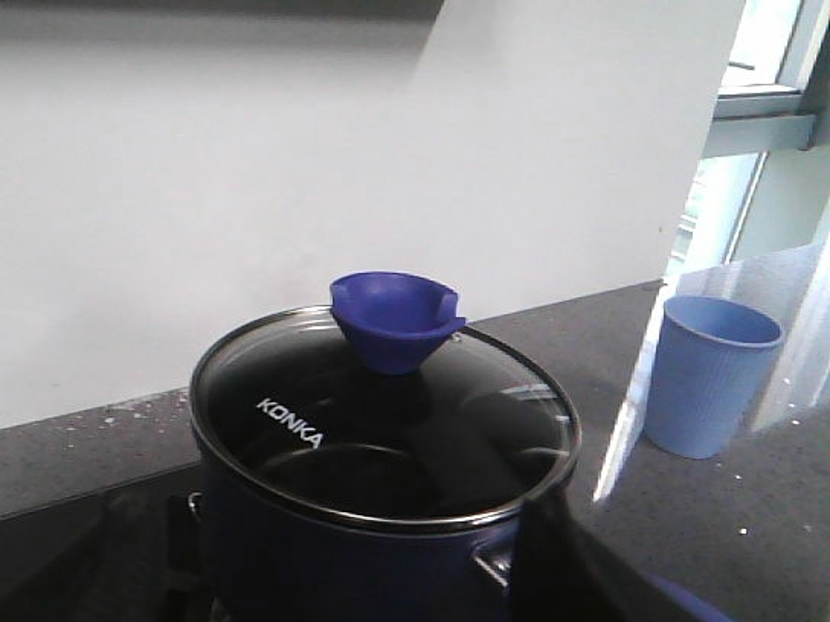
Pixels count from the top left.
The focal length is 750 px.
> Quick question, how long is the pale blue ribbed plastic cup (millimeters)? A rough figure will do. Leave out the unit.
122
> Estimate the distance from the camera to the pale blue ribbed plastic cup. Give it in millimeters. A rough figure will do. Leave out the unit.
519
